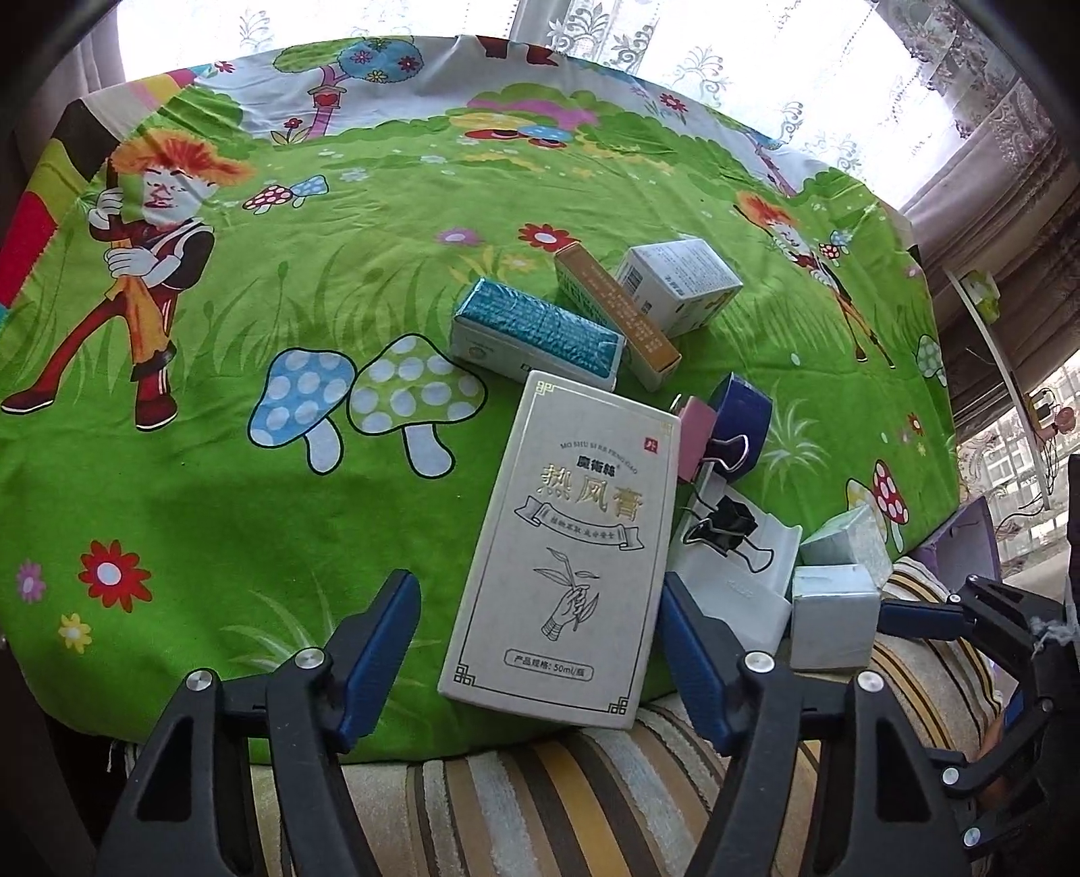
Sliding the camera sideways to centre the green cartoon cloth @ (241, 424), which way should it move, right or left?

left

Suppose a camera move to centre the green cartoon cloth @ (241, 424) is too large. Which side of centre will the green cartoon cloth @ (241, 424) end up on, right or left?

right

